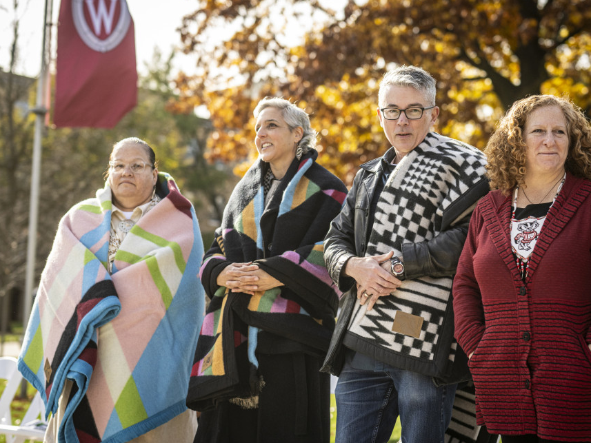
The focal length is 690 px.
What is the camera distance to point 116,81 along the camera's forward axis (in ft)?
24.8

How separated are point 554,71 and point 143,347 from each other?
1249cm

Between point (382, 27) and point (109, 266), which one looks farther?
point (382, 27)

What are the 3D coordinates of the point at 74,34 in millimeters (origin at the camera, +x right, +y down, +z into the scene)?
(-2452, -2084, 7639)

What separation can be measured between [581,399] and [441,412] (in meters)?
0.68

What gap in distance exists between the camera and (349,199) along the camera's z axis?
342 centimetres

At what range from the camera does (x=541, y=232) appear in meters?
2.55

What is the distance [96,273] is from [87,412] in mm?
766

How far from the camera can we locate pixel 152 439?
3.92 m

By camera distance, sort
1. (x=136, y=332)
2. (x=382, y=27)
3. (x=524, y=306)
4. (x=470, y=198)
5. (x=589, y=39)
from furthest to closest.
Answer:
1. (x=589, y=39)
2. (x=382, y=27)
3. (x=136, y=332)
4. (x=470, y=198)
5. (x=524, y=306)

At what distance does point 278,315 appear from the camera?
349 cm

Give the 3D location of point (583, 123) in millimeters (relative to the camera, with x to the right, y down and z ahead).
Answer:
(1141, -388, 2712)

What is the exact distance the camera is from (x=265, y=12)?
13.0 meters

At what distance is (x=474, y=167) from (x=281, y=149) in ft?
3.76

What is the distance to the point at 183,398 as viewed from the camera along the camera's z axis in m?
4.00

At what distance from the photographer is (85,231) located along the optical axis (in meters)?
4.13

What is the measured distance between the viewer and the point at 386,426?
3.11m

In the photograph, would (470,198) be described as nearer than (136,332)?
Yes

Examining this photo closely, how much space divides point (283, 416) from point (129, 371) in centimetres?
97

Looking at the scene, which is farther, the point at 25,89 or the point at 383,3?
the point at 25,89

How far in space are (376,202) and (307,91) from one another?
912 centimetres

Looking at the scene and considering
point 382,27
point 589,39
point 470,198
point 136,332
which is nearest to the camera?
point 470,198

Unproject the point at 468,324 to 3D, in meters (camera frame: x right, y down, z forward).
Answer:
(0.68, 0.40, 2.67)
